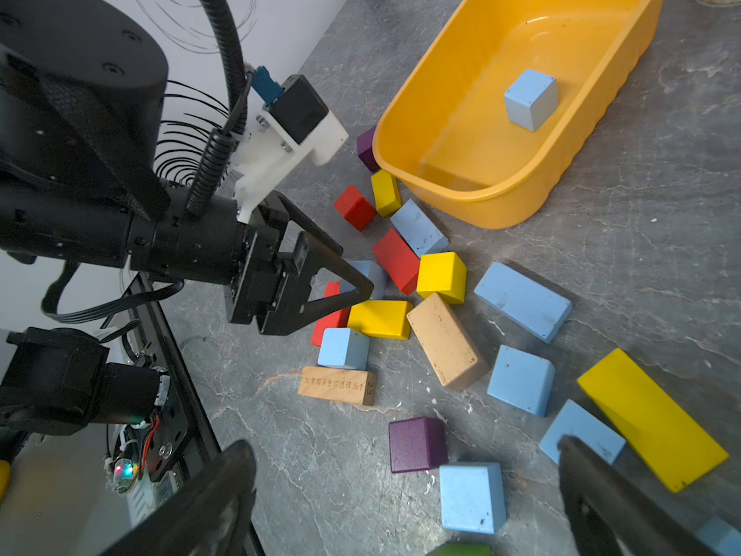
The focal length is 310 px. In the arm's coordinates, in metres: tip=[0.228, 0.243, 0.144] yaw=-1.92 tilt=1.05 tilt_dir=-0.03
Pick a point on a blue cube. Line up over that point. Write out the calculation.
Blue cube: at (471, 497)
Going straight down, the gripper lands at: (507, 456)
Gap right in the picture: about -0.016 m
Gap up in the picture: about -0.018 m
Picture right, in the arm's axes = (cos(yaw), sin(yaw)) = (cos(-1.92), sin(-1.92)) = (-0.342, -0.940)
Picture up, in the arm's axes = (-sin(yaw), cos(yaw)) = (0.940, -0.342)
Move = gap right * picture right + gap up * picture up = -0.016 * (-0.342, -0.940) + (-0.018) * (0.940, -0.342) = (-0.011, 0.021) m
New position = tip + move = (0.228, 0.243) + (-0.011, 0.021) = (0.217, 0.264) m
Length of the move = sqrt((-0.011)^2 + 0.021^2) = 0.024 m
Lined up already (within 0.02 m)? 0.024 >= 0.02, so no
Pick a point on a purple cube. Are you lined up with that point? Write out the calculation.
Purple cube: at (416, 444)
Going straight down, the gripper lands at: (507, 456)
Gap right in the picture: about -0.049 m
Gap up in the picture: about 0.007 m
Picture right, in the arm's axes = (cos(yaw), sin(yaw)) = (cos(-1.92), sin(-1.92)) = (-0.342, -0.940)
Picture up, in the arm's axes = (-sin(yaw), cos(yaw)) = (0.940, -0.342)
Move = gap right * picture right + gap up * picture up = -0.049 * (-0.342, -0.940) + 0.007 * (0.940, -0.342) = (0.023, 0.044) m
New position = tip + move = (0.228, 0.243) + (0.023, 0.044) = (0.251, 0.287) m
Length of the move = sqrt(0.023^2 + 0.044^2) = 0.050 m
Lined up (within 0.02 m)? 0.050 >= 0.02, so no
